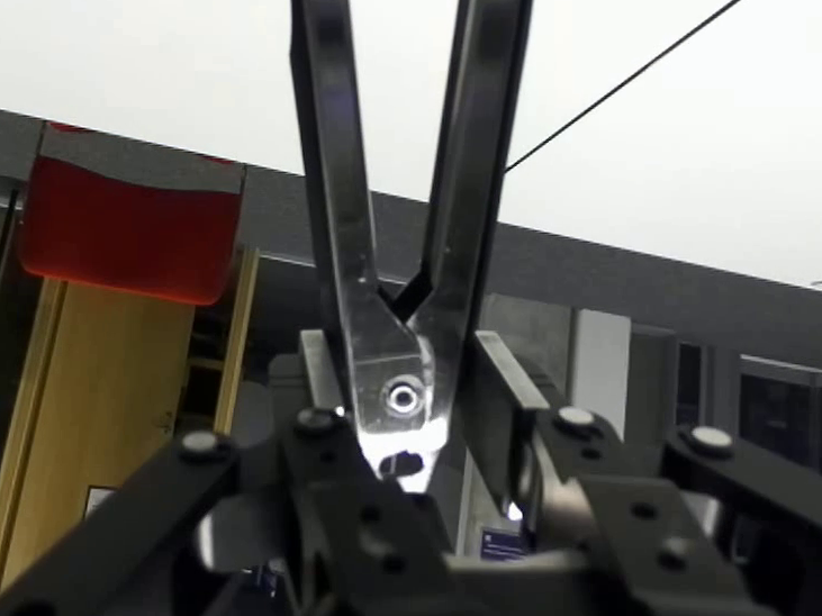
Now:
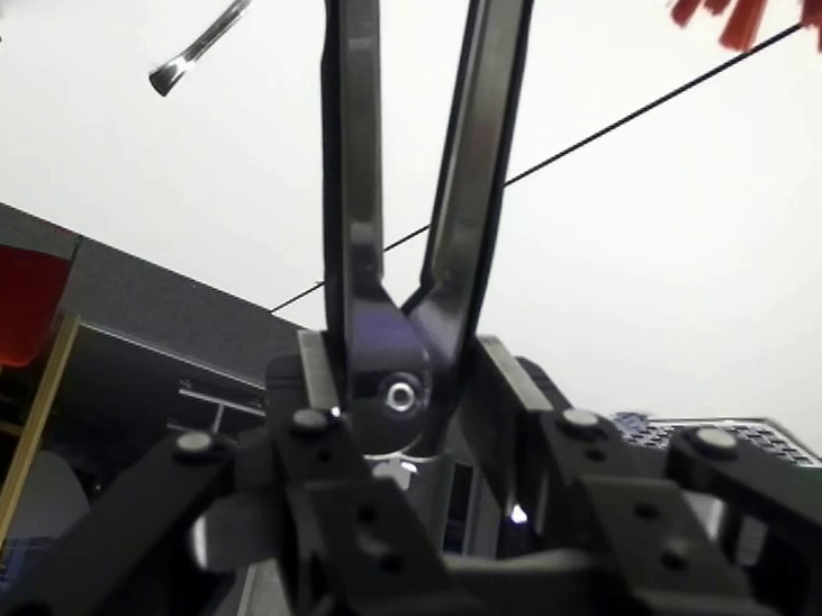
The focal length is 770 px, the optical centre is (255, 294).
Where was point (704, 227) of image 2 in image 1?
out of view
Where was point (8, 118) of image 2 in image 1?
[150, 54]
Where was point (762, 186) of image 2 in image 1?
out of view
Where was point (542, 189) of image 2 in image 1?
out of view
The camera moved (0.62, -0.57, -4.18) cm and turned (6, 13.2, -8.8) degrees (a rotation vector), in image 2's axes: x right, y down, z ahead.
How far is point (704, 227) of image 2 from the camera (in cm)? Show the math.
Same point in image 1: out of view, so can't triangulate
Estimated depth ≈ 63.5 cm
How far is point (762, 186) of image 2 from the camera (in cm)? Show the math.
Same point in image 1: out of view, so can't triangulate
Estimated depth ≈ 57.0 cm
